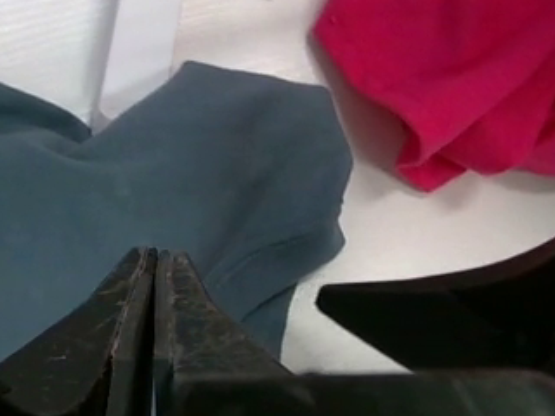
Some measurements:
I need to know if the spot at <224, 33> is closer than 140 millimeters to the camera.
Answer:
no
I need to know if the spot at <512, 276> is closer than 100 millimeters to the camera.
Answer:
no
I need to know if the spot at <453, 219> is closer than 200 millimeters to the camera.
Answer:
no
